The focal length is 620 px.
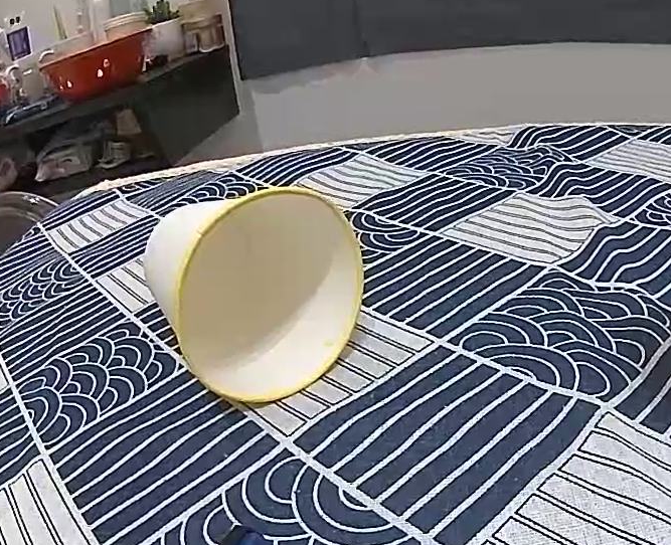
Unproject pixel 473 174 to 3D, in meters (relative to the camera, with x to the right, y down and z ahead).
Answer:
(0.090, -0.067, 0.409)

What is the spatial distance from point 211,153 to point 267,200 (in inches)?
40.20

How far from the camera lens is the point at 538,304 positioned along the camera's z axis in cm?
24.9

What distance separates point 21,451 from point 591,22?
1.01 metres

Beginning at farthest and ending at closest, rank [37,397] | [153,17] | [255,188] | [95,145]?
[153,17] → [95,145] → [255,188] → [37,397]

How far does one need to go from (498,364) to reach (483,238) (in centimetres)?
11.1

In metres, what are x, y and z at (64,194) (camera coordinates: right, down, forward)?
(-0.439, -0.132, 0.922)

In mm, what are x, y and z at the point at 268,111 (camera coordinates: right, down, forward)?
(-136, -297, 1129)

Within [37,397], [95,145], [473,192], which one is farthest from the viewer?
[95,145]

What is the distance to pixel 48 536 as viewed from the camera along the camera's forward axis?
184mm

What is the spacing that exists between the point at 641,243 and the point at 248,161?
0.34 meters

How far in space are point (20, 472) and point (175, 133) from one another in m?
0.76

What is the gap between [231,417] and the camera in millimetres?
221

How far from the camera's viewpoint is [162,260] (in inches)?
9.51

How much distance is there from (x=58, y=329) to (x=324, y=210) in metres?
0.19

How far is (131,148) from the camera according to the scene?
925 millimetres

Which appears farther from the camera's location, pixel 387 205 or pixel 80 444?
pixel 387 205

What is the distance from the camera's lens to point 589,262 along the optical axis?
27.3 centimetres

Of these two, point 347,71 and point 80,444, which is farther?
point 347,71

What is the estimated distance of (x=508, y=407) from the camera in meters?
0.20

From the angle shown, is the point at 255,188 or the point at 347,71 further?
the point at 347,71

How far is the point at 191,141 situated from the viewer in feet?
3.17

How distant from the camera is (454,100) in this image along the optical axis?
104.5cm
